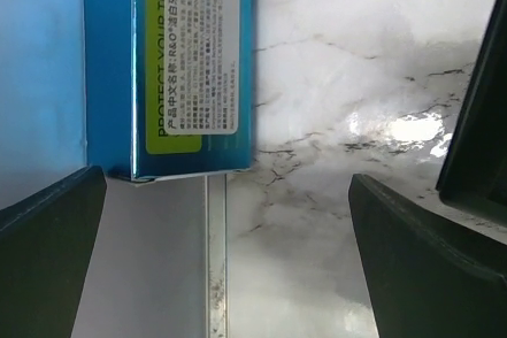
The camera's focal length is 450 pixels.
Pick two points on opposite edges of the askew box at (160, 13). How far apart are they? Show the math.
Physical size ≈ 6.0 cm
Edges: (84, 13), (251, 13)
Size in the image = 251 - 84 = 167 px
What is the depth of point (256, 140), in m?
0.172
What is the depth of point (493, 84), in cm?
8.8
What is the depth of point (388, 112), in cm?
14.9
